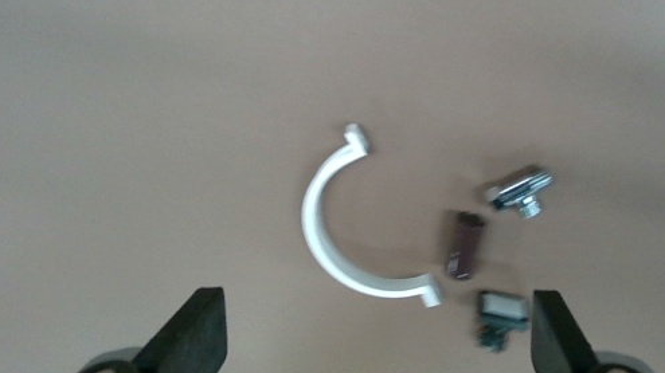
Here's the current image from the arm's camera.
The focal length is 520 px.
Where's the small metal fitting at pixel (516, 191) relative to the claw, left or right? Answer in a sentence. To grasp the small metal fitting at pixel (516, 191), the jaws have to slide right.
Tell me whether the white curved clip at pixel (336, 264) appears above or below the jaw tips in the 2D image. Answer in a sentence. In the 2D image, the white curved clip at pixel (336, 264) is above the jaw tips.
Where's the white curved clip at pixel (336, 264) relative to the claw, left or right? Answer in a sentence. To grasp the white curved clip at pixel (336, 264), the jaws have to slide left.
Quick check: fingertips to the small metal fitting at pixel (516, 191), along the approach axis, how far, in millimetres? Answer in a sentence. Projected onto the approach axis, the distance from the fingertips to the small metal fitting at pixel (516, 191) comes to 319 mm.
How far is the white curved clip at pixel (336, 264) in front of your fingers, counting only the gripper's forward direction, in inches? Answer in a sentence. Only counting the approach direction, the white curved clip at pixel (336, 264) is forward of the fingertip plane by 13.9 in.
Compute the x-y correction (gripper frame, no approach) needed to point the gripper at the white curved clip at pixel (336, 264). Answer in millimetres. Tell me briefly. Go 66 mm to the left and 113 mm down.
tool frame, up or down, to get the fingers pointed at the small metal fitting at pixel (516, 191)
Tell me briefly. The gripper should go down.
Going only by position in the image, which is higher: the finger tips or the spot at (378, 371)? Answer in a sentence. In the image, the finger tips appear higher than the spot at (378, 371).
